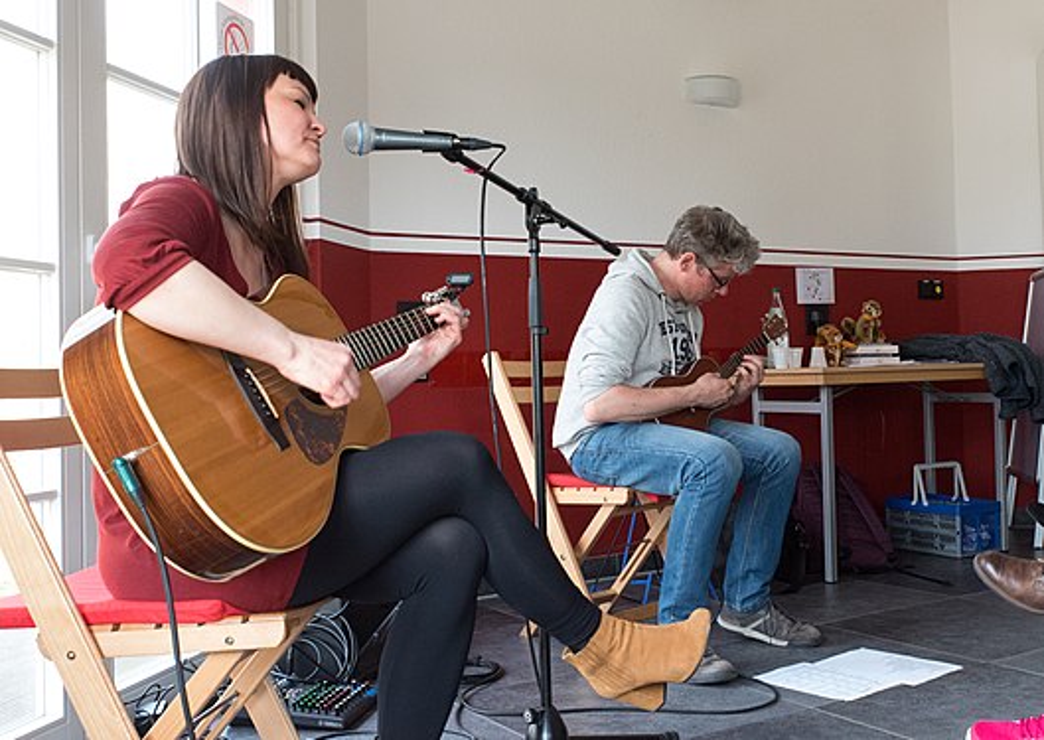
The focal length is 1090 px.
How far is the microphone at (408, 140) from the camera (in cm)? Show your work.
Edge pixels: (343, 143), (495, 143)
True span parallel to the image plane ≈ 24.9 cm
Span in the image = 495 - 343 = 152 px
Depth = focal length * true span / span in the image = 1090 * 24.9 / 152 = 178.6 cm
